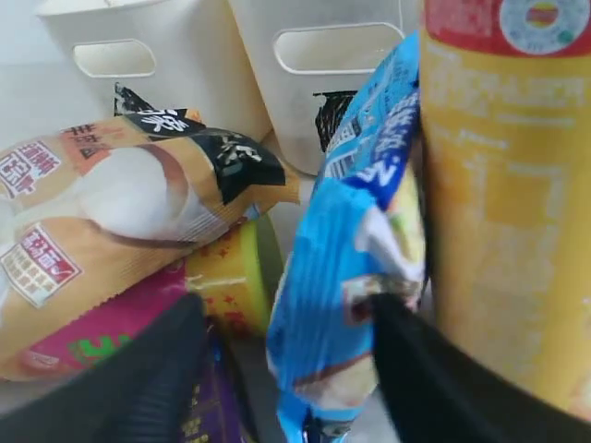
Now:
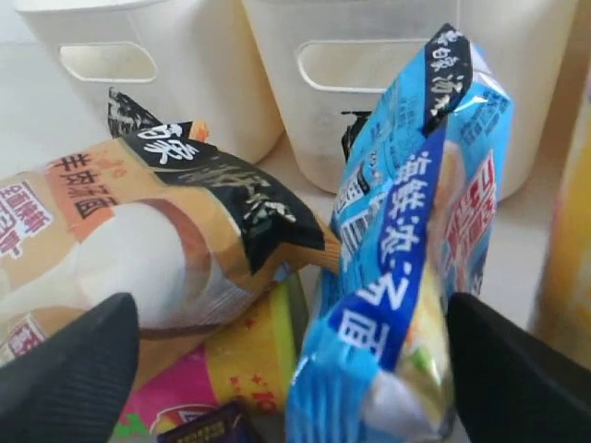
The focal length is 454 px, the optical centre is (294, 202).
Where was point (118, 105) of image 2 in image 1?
[123, 100]
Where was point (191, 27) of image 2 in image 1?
[186, 25]
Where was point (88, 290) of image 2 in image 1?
[87, 206]
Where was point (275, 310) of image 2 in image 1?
[245, 243]
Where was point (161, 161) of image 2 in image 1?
[155, 130]
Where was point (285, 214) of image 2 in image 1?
[252, 155]
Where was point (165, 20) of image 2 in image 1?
[164, 19]
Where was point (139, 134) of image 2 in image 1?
[138, 112]
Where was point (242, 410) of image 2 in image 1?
[215, 324]
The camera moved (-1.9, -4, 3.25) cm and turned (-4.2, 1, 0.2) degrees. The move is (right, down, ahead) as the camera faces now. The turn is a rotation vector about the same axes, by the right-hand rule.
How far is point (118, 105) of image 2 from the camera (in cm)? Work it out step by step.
Match in image 1: (123, 100)
Lens distortion: small
Without the rotation = (123, 100) rotated by (4.2, -1, -0.2) degrees = (110, 64)
Shift in y = 64 - 105 = -41 px
Pixels from centre = 64 - 202 = -138 px
Depth = (focal length · move down - pixels from centre · move ahead) / shift = (454 · (-4) - (-138) · 3.25) / (-41) = (-1816 - (-448.5)) / (-41) = -1367.5 / (-41) = 33.4 cm
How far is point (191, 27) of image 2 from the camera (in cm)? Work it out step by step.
Match in image 1: (186, 25)
Lens distortion: small
Without the rotation = (186, 25) rotated by (4.2, -1, -0.2) degrees = (173, -15)
Shift in y = -15 - 27 = -42 px
Pixels from centre = -15 - 202 = -217 px
Depth = (focal length · move down - pixels from centre · move ahead) / shift = (454 · (-4) - (-217) · 3.25) / (-42) = (-1816 - (-705.25)) / (-42) = -1110.75 / (-42) = 26.4 cm
